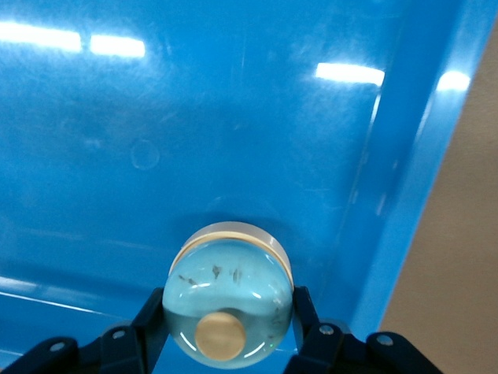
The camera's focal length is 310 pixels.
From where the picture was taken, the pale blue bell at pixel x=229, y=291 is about 121 millimeters away.
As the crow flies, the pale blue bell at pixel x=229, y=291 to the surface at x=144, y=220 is 78 millimeters.
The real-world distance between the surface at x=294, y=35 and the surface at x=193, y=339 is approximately 145 millimeters.
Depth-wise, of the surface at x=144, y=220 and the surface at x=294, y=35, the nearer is the surface at x=294, y=35.
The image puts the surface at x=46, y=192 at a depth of 174 millimeters.
